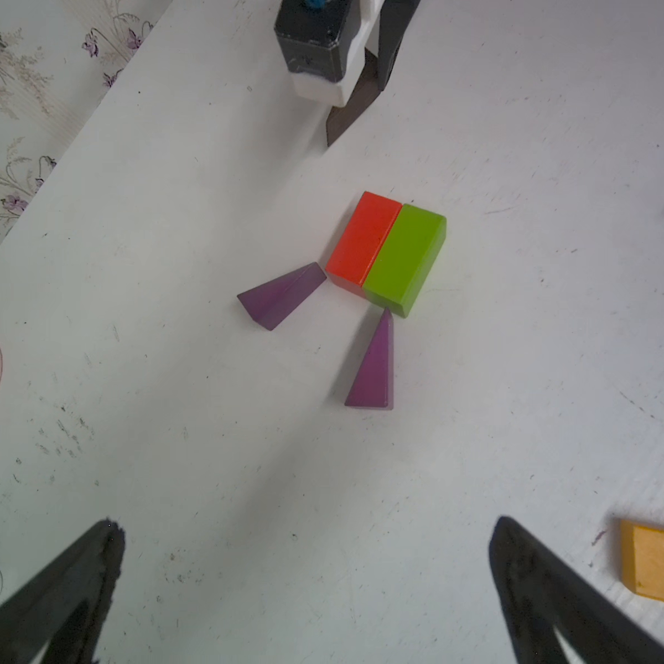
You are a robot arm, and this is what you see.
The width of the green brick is 3.3 centimeters.
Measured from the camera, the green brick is 23.6 centimeters away.
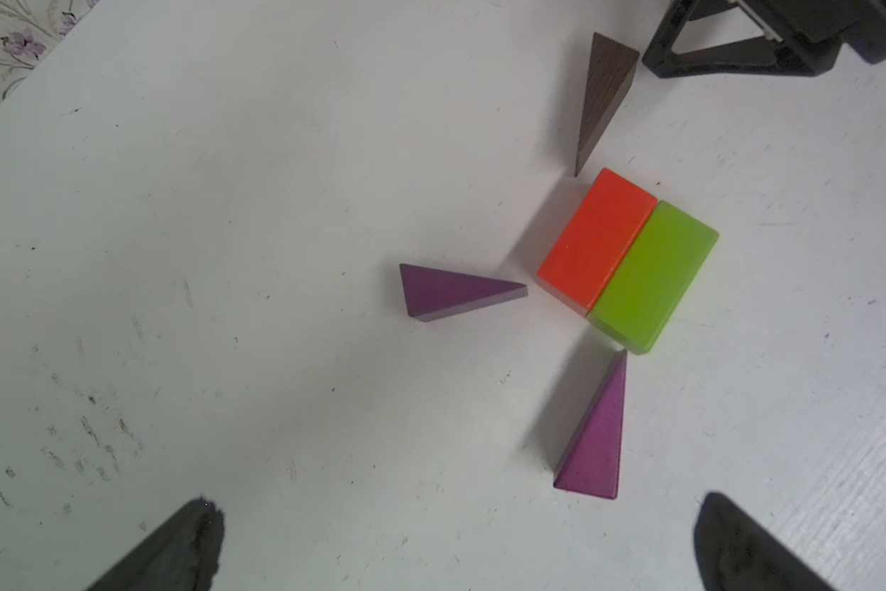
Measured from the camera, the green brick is 21.6 centimeters away.
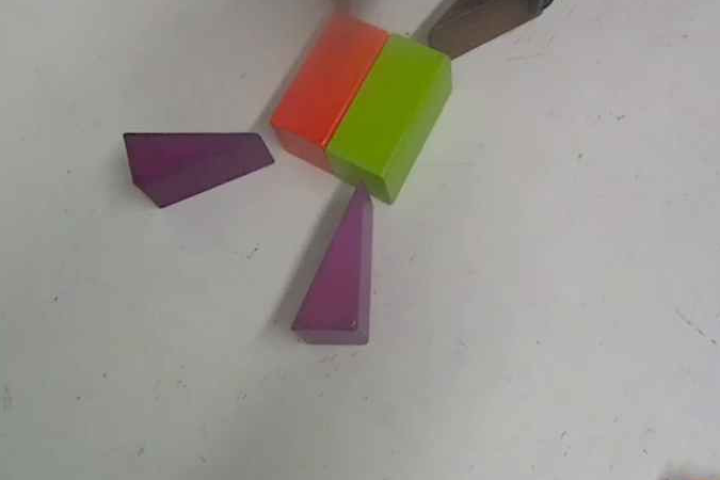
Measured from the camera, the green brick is 30.7 centimeters away.
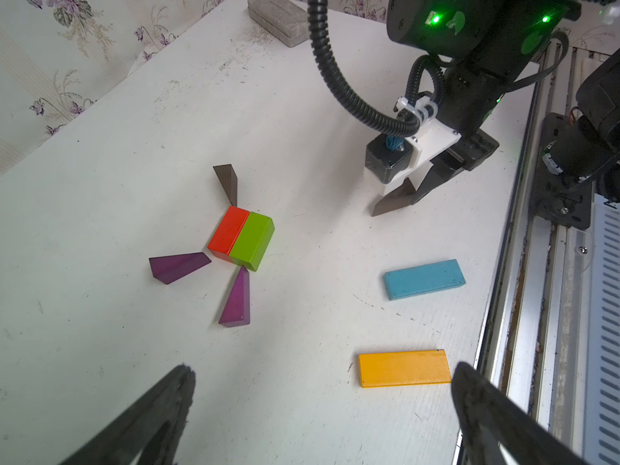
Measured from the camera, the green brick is 30.9 centimeters away.
